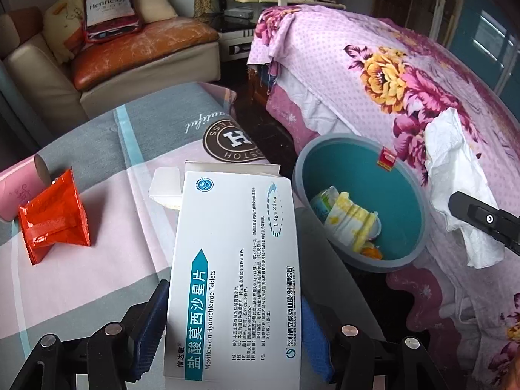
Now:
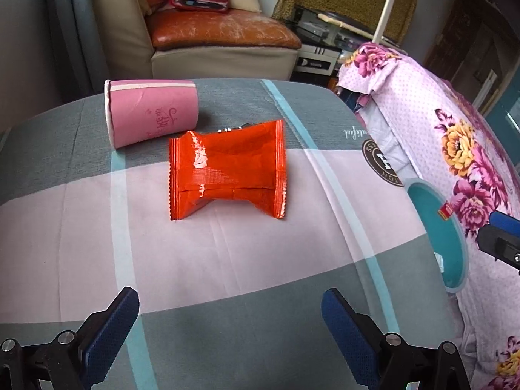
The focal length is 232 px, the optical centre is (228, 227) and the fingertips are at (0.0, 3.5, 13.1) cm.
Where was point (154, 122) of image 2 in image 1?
[17, 199]
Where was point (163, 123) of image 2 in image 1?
[23, 197]
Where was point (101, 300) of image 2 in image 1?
[12, 323]
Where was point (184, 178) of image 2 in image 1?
[27, 237]
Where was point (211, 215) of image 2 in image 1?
[53, 255]
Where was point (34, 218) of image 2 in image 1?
out of view
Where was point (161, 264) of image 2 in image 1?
[31, 296]
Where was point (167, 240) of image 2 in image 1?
[33, 279]
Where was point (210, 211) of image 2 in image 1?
[53, 252]
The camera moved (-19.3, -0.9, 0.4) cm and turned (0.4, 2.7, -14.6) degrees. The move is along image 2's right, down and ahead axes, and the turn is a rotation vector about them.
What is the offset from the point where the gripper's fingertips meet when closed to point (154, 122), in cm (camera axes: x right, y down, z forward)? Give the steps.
In image 1: (17, 199)
Lens distortion: too large to triangulate
Depth ≈ 18.5 cm
Right of the camera ≈ -6.7 cm
Down from the camera ≈ -9.4 cm
From the fingertips = (right, down, depth) - fingertips = (-6.7, -9.4, 18.5) - (0.0, 3.5, 13.1) = (-6.7, -12.9, 5.4) cm
If I closed now, would that point be between the fingertips? no
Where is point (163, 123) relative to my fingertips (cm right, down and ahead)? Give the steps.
In image 1: (23, 197)
Lens distortion: too large to triangulate
Depth ≈ 19.1 cm
Right of the camera ≈ -5.9 cm
Down from the camera ≈ -9.5 cm
From the fingertips = (right, down, depth) - fingertips = (-5.9, -9.5, 19.1) - (0.0, 3.5, 13.1) = (-5.9, -13.0, 6.0) cm
If I closed now, would that point be between the fingertips? no
